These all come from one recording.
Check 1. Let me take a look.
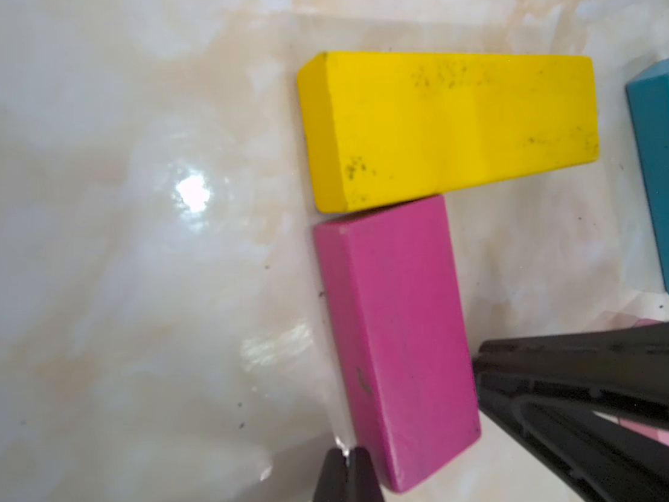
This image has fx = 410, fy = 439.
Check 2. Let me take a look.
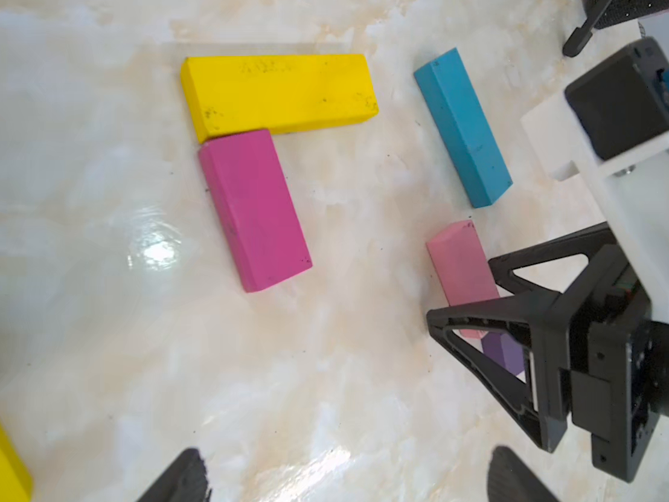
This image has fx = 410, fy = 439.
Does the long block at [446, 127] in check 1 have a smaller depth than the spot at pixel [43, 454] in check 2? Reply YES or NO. YES
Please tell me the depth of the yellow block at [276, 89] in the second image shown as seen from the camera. about 17.6cm
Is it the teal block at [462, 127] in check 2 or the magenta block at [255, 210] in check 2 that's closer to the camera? the magenta block
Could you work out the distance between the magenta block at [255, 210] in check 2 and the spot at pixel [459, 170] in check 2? about 14.2cm
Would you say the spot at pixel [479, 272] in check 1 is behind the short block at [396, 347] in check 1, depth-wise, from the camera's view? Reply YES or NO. YES
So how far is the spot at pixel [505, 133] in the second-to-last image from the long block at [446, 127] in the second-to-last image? about 1.9cm
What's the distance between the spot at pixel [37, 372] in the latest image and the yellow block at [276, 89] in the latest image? about 13.2cm
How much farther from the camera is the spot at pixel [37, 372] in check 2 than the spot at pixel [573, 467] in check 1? 4.1cm
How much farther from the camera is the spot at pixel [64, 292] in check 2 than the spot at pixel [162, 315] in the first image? 6.5cm
